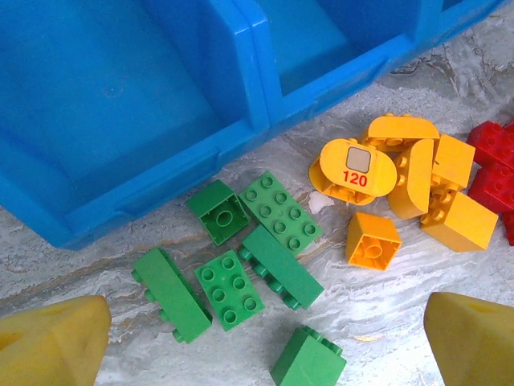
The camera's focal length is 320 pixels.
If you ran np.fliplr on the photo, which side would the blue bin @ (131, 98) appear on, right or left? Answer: right
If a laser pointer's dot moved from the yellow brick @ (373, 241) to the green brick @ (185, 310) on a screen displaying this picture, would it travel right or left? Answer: left
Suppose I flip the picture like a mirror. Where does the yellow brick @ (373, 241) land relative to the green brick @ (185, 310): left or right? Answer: left
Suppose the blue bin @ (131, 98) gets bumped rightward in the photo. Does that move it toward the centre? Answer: yes
